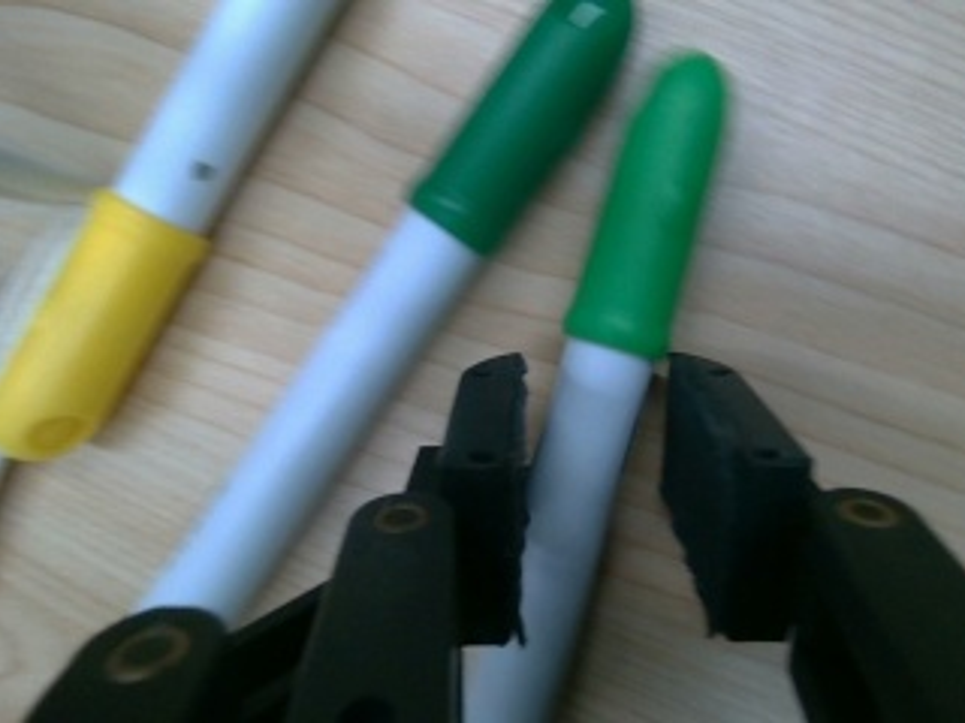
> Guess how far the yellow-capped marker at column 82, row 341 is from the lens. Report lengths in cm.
10.6
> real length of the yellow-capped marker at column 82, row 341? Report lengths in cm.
4.6
